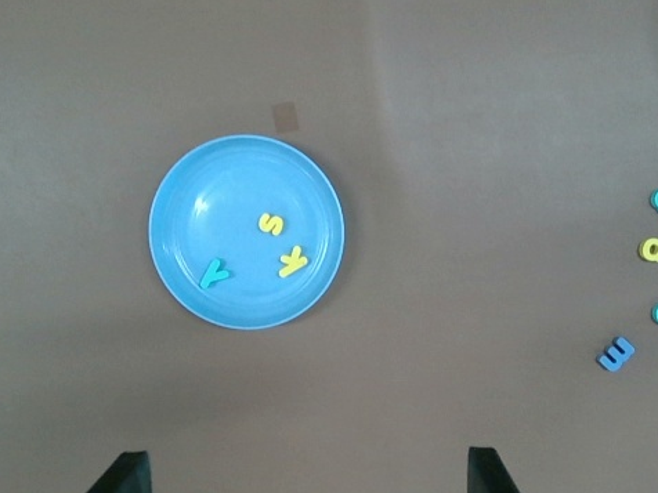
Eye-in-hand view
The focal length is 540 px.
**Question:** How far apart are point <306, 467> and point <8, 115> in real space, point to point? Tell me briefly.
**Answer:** Estimated: 48.9 centimeters.

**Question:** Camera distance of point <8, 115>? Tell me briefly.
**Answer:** Roughly 56.2 centimeters.

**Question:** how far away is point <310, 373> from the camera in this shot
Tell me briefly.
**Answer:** Roughly 58.0 centimeters from the viewpoint.

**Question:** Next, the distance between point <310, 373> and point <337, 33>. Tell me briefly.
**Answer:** Around 35.9 centimeters.

